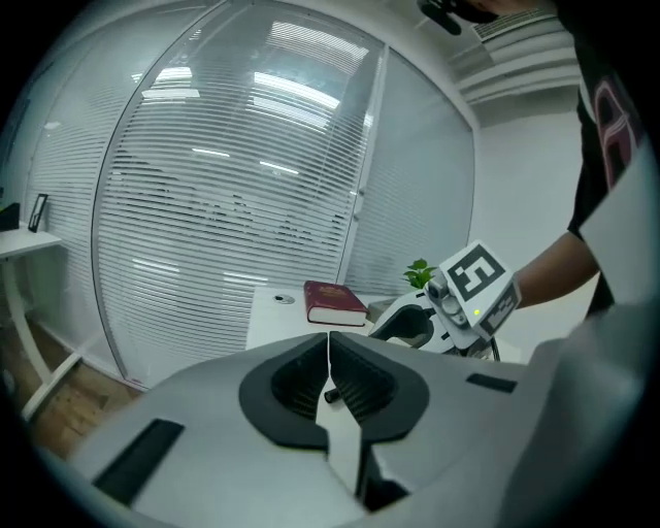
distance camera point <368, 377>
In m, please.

Roughly 0.066 m from the viewpoint.

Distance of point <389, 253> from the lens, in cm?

Its depth is about 71.3 cm.

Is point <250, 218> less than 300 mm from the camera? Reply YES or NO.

NO

